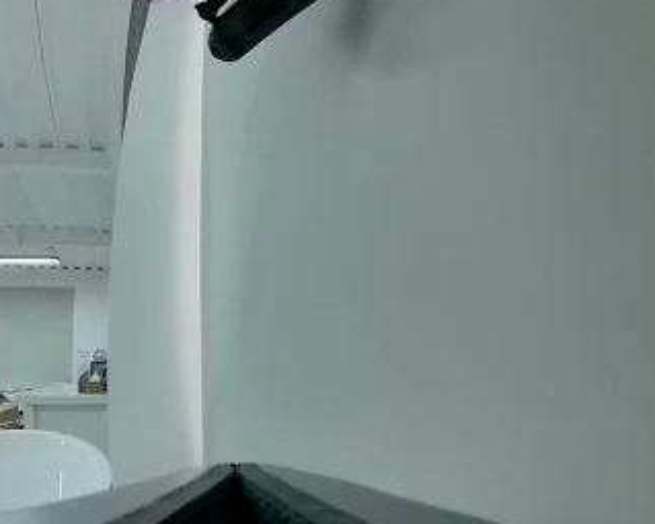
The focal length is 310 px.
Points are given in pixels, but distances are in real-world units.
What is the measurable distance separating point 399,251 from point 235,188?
0.298 metres

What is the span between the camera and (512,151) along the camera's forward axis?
0.134 m

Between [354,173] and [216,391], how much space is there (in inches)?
14.42

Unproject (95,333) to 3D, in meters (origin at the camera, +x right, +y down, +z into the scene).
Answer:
(-3.617, 1.089, 3.902)

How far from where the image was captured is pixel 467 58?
0.490 ft

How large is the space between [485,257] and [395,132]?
94 millimetres

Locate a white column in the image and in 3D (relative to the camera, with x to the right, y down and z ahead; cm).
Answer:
(163, 247), at (-29.6, -3.2, 51.5)

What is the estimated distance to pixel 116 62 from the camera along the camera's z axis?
1.370 metres

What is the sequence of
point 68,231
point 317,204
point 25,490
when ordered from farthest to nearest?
point 68,231
point 25,490
point 317,204

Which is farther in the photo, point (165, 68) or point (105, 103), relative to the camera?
point (105, 103)

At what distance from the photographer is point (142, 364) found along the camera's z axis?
1.428ft

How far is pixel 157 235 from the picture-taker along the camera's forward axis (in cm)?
51.6

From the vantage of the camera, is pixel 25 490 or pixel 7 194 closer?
pixel 25 490

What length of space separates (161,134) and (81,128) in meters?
2.143

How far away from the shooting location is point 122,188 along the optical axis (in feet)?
1.673

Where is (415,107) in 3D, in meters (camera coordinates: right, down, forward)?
(0.053, -0.088, 0.178)

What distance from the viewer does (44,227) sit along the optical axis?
2861 millimetres

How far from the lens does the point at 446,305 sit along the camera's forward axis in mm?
158
